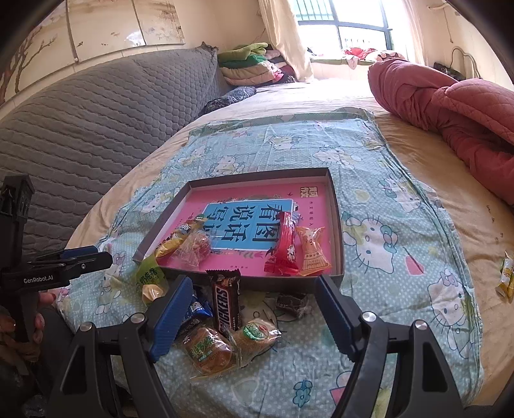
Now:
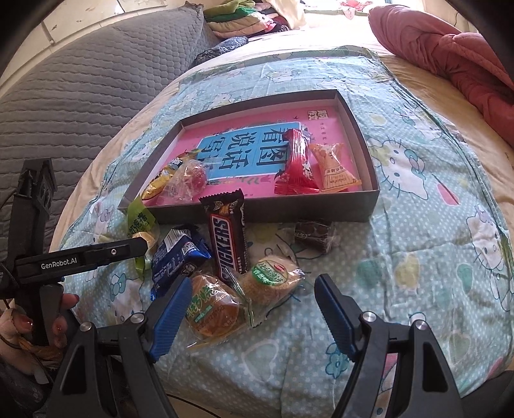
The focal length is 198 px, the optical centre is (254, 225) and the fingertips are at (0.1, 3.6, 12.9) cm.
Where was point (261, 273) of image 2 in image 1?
[249, 332]
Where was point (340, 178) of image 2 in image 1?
[315, 262]
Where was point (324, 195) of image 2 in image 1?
[300, 278]
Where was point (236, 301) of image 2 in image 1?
[230, 348]
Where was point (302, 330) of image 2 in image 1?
[276, 372]
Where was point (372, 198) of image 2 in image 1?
[337, 280]
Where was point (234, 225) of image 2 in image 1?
[232, 295]
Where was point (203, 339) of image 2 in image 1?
[203, 373]
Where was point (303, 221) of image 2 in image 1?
[283, 294]
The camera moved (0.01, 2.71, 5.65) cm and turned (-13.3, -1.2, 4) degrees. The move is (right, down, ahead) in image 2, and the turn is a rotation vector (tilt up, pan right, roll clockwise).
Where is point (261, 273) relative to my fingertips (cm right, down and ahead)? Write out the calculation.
Match in image 1: (249, 332)
Lens distortion: too large to triangulate
Depth ≈ 13.2 cm
Right of the camera = (x - centre x) · depth / focal length = (261 - 254) · 13.2 / 198 = 0.5 cm
Down from the camera = (y - centre y) · depth / focal length = (273 - 225) · 13.2 / 198 = 3.2 cm
From the fingertips = (right, down, depth) - fingertips = (0.5, 3.2, 13.2) - (0.1, 3.6, 12.9) = (0.4, -0.4, 0.3) cm
Between the fingers? yes
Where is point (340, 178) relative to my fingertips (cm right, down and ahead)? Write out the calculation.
Match in image 1: (315, 262)
Lens distortion: too large to triangulate
Depth ≈ 15.4 cm
Right of the camera ≈ 7.3 cm
Down from the camera ≈ -4.0 cm
From the fingertips = (right, down, depth) - fingertips = (7.3, -4.0, 15.4) - (0.1, 3.6, 12.9) = (7.2, -7.6, 2.5) cm
Between the fingers? no
